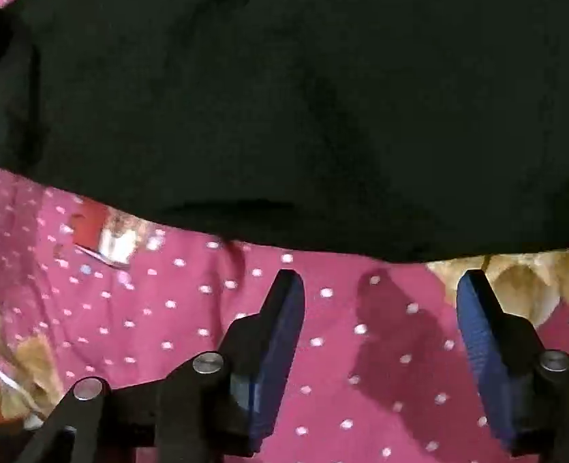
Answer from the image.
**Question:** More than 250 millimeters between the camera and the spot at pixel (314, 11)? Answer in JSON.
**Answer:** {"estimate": false}

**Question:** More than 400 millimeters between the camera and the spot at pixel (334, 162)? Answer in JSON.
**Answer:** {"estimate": false}

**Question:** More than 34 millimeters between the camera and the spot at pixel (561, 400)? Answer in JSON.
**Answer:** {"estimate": true}

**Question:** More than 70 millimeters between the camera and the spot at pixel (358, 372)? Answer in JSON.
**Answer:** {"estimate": true}

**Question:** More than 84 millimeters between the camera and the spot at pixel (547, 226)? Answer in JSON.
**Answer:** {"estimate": true}

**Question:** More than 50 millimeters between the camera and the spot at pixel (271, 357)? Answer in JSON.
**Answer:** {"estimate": true}

